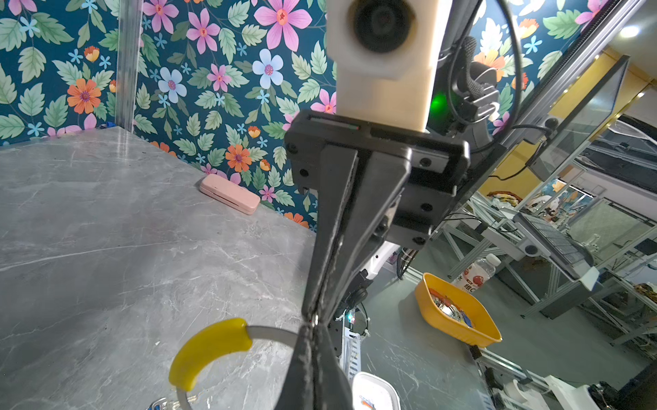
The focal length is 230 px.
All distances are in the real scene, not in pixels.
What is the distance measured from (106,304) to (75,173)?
0.331 meters

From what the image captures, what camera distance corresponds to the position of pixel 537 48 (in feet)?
1.738

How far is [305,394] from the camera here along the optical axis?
0.203ft

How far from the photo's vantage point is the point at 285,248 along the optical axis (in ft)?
2.094

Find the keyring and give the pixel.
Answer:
(270, 332)

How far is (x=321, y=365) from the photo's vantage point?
2.70 inches

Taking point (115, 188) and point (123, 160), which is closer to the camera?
point (115, 188)

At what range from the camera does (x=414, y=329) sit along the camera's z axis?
24.76 inches

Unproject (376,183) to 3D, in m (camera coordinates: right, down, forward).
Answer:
(0.030, -0.011, 0.112)

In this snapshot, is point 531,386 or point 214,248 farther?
point 531,386

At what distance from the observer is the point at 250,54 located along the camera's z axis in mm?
622

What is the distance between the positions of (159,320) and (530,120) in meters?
0.897

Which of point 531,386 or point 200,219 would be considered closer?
point 200,219

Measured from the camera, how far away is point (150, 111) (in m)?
0.730

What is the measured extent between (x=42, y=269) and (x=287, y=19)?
0.672 metres

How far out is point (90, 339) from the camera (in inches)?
12.49

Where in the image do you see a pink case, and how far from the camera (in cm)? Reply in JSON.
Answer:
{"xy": [229, 193], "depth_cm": 65.6}

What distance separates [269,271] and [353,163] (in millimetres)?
485

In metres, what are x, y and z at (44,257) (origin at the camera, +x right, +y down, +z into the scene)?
(-0.429, 0.074, 0.363)
